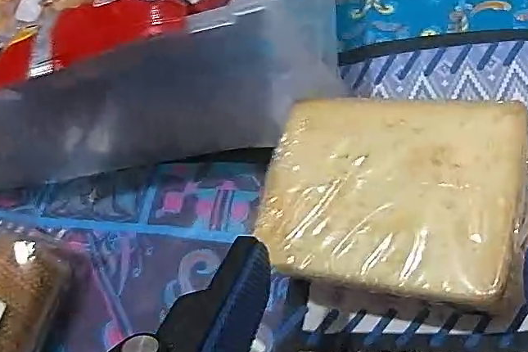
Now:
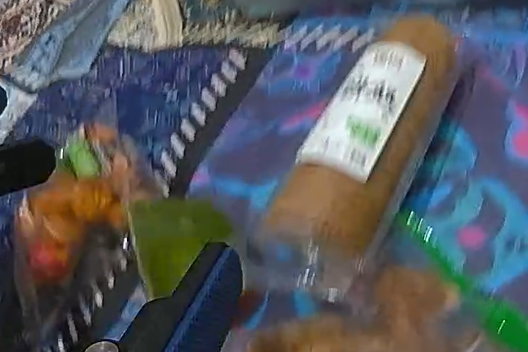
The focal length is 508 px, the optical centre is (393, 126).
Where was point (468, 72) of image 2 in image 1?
[84, 275]
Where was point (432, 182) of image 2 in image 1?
out of view
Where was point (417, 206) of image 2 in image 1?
out of view
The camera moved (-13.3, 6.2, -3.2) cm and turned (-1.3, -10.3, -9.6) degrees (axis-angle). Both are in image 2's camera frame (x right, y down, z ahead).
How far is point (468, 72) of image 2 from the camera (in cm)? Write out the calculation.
In image 1: (84, 275)
Lens distortion: too large to triangulate
Estimated depth ≈ 21.9 cm
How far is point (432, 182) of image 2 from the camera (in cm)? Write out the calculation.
In image 1: out of view, so can't triangulate
Estimated depth ≈ 18.6 cm
